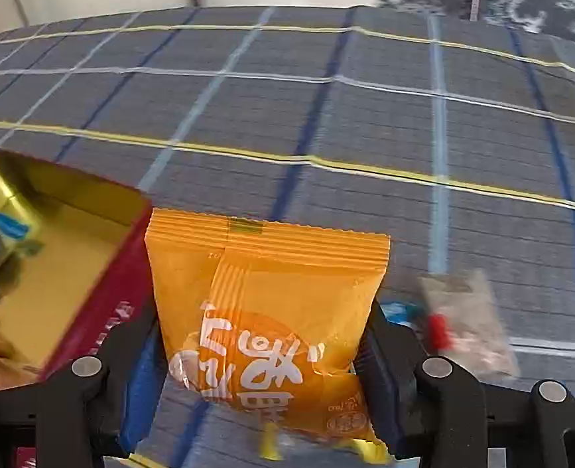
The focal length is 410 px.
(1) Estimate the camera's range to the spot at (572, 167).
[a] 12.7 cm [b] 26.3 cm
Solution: b
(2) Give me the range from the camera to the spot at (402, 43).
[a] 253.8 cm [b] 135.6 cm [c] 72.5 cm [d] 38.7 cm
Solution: d
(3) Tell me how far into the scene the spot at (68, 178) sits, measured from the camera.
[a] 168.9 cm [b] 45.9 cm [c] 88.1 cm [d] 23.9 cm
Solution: d
